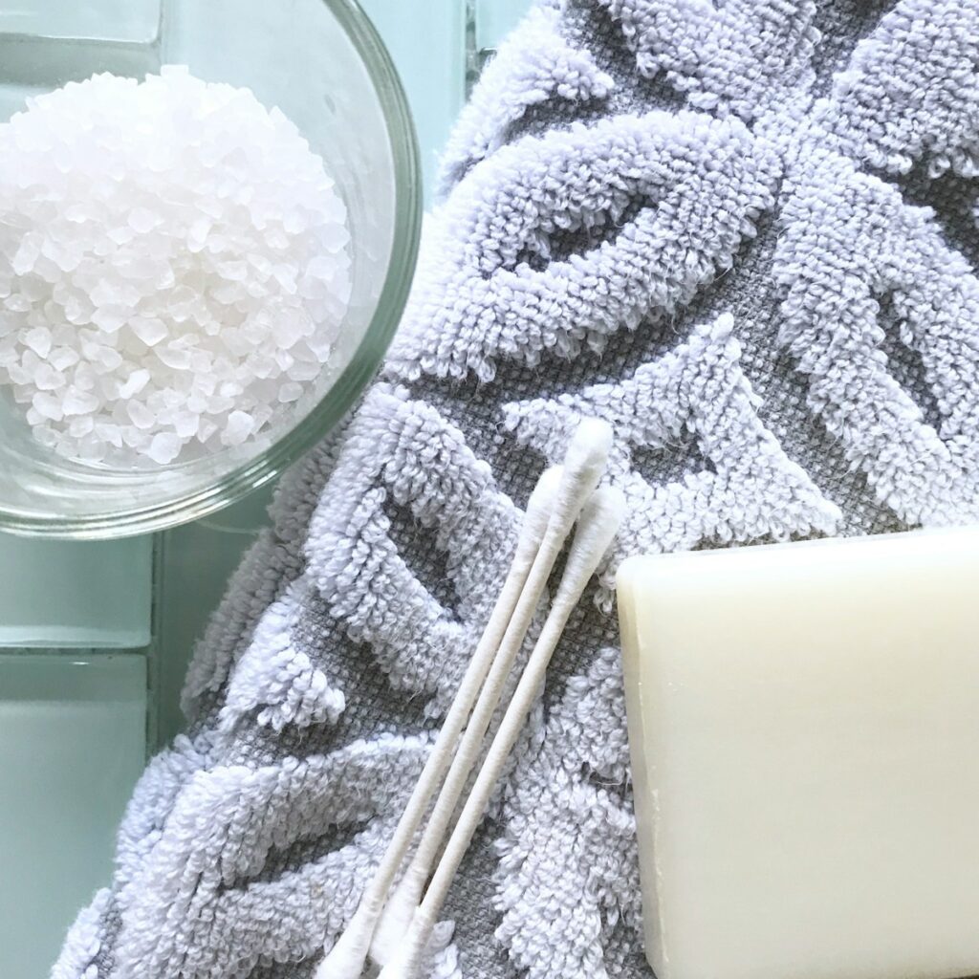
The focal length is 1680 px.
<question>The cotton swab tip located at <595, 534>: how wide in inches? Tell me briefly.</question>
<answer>The cotton swab tip located at <595, 534> is roughly 0.2in across.</answer>
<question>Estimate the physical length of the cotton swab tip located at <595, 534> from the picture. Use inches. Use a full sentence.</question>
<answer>Lengthwise, the cotton swab tip located at <595, 534> comes in at around 0.6in.</answer>
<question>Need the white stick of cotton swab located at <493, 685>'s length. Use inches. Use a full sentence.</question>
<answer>The physical length of the white stick of cotton swab located at <493, 685> comes to roughly 2.9in.</answer>
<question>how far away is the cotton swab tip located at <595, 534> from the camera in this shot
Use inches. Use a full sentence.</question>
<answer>The scene depth at the cotton swab tip located at <595, 534> is 8.3in.</answer>
